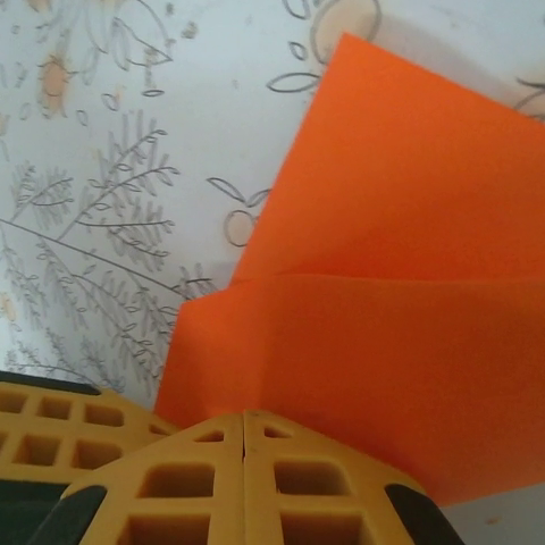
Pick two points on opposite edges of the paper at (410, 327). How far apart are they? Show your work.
Real size ≈ 5.7 cm
Endpoints: (372, 453), (480, 97)
Size in pixels = √((480 − 372)² + (453 − 97)²) = 372 px
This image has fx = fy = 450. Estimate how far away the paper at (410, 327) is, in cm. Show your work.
Depth = focal length × real size ÷ size in pixels = 450 × 5.7 ÷ 372 = 6.9 cm
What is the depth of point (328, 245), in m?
0.08
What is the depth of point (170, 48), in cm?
10.3
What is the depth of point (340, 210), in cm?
7.5
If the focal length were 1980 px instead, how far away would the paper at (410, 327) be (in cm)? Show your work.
Depth = focal length × real size ÷ size in pixels = 1980 × 5.7 ÷ 372 = 30.3 cm
